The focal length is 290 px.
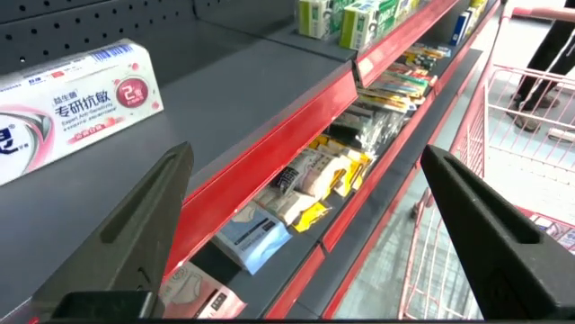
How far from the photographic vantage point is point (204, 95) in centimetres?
31.6

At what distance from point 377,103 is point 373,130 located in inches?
8.08

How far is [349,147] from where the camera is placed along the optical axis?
0.83m

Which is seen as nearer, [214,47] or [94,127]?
[94,127]

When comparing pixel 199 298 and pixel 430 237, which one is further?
pixel 430 237

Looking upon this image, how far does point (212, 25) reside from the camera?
0.50 meters

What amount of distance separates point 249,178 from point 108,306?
19.8 cm

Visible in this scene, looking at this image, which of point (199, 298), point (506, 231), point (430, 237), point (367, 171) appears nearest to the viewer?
point (506, 231)

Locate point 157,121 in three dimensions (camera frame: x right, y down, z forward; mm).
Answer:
(-125, -44, 283)

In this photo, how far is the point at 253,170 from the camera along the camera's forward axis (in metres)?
0.26

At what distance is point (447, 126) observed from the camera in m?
1.80

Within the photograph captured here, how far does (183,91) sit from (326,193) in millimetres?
493

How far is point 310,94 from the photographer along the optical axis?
0.31 m

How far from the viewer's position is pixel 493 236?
0.277 feet

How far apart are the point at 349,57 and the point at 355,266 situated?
0.83 meters

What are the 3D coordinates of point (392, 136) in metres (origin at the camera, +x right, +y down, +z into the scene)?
(0.314, -0.093, 0.897)

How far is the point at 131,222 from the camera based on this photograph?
0.280 ft

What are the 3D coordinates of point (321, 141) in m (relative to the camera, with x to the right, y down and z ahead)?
(0.093, -0.071, 0.838)

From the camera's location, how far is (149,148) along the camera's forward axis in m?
0.25

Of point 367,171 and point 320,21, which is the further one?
point 367,171

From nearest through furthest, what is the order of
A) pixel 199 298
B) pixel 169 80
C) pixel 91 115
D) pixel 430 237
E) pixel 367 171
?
pixel 91 115 → pixel 169 80 → pixel 199 298 → pixel 367 171 → pixel 430 237

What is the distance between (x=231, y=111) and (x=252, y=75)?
8.1 cm

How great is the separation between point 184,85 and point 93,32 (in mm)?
187
